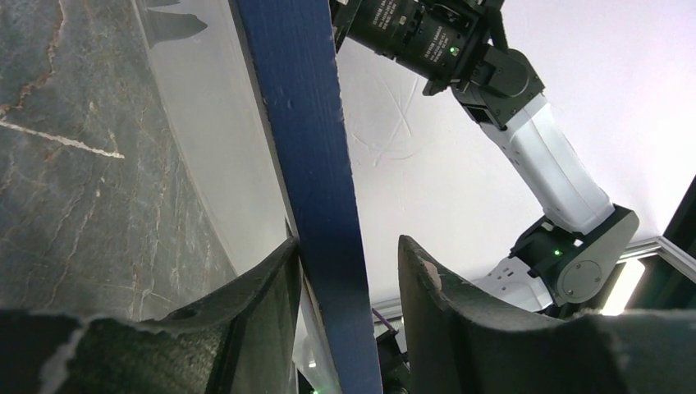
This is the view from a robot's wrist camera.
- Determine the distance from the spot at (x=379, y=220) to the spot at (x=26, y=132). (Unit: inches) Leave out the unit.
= 24.6
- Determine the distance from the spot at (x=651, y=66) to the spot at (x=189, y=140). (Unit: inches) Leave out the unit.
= 29.6
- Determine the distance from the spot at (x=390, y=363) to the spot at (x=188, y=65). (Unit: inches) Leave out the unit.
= 15.8
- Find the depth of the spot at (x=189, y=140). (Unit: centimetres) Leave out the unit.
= 23.7
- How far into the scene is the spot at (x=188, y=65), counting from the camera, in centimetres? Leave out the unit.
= 26.8
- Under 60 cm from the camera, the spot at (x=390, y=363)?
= yes
